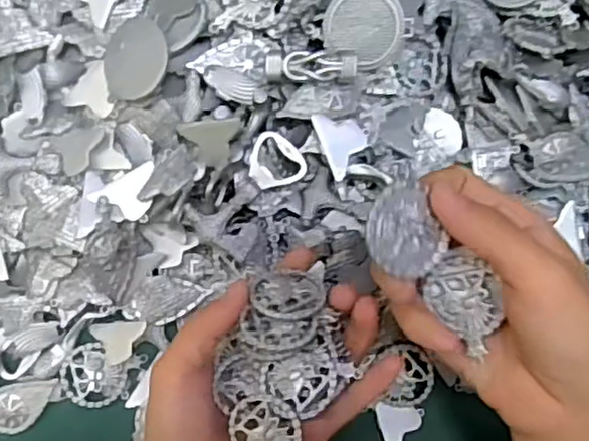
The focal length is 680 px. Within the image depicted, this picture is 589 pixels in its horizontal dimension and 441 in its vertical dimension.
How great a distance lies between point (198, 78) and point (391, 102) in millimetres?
102

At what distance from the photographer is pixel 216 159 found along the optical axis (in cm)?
34.7

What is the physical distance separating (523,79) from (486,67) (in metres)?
0.02

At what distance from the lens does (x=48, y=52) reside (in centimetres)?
36.2

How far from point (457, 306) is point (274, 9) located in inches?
6.99

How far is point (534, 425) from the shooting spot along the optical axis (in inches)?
10.80

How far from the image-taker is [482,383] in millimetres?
284

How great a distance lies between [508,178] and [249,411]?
0.646ft

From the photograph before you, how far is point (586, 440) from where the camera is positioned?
27.0 centimetres

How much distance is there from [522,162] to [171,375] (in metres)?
0.23

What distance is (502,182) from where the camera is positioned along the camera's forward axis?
38.8 cm

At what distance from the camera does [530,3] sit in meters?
0.41

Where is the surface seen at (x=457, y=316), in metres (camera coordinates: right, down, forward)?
(0.068, 0.042, 0.287)

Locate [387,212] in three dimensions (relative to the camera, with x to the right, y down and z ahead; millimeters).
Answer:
(35, -2, 265)

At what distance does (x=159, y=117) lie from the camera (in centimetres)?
35.6

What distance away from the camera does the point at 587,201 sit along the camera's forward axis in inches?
15.65

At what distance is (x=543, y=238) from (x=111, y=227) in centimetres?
20.5

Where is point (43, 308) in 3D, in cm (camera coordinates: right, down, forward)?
(-13.6, 4.9, 35.7)
